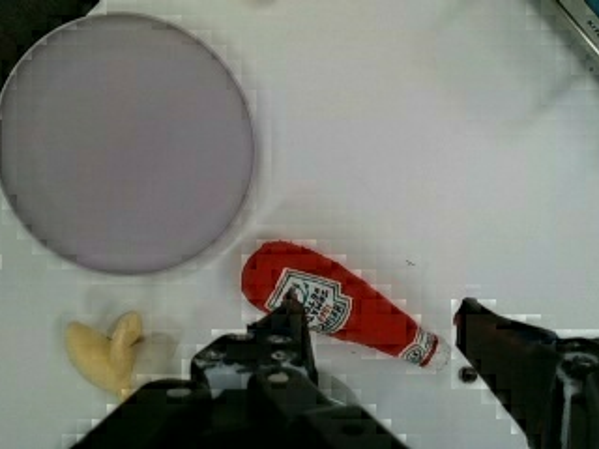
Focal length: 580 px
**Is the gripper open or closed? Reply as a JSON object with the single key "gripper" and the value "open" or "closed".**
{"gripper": "open"}

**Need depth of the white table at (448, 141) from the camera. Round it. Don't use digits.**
fifty-seven centimetres

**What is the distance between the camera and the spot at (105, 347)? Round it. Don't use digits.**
fifty-three centimetres

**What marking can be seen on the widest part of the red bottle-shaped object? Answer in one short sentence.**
It has a white label with a dark outline and dark printing.

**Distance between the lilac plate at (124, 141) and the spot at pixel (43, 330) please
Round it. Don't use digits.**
twenty centimetres

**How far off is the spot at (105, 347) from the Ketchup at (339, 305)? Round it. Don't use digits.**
twenty-two centimetres

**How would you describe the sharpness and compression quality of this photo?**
Low resolution, with blocky compression artifacts

